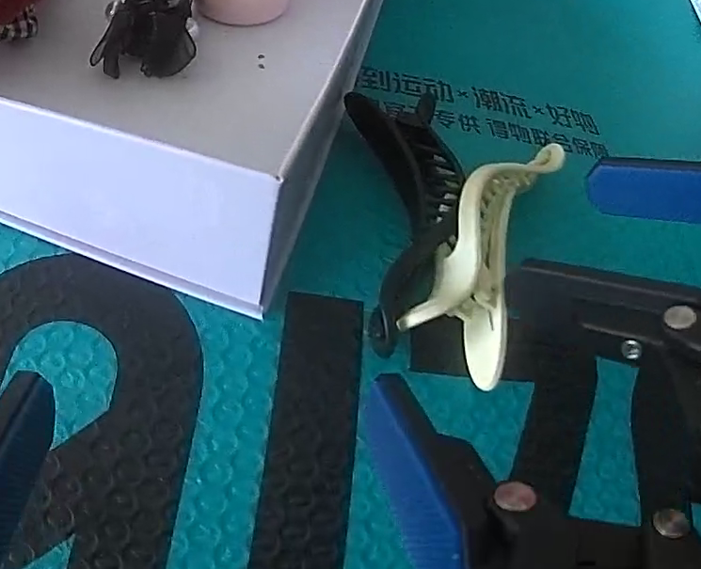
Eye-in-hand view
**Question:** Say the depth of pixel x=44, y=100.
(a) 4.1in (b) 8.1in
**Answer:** (b) 8.1in

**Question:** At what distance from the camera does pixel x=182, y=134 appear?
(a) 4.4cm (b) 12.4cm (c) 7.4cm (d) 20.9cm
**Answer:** (d) 20.9cm

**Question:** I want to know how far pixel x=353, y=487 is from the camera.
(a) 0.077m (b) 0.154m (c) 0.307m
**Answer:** (b) 0.154m

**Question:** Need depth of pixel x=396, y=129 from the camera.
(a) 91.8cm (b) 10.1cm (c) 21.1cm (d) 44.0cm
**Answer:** (c) 21.1cm

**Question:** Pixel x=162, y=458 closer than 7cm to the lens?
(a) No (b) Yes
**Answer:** (a) No

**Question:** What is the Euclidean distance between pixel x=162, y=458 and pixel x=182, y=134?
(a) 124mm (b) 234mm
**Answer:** (a) 124mm

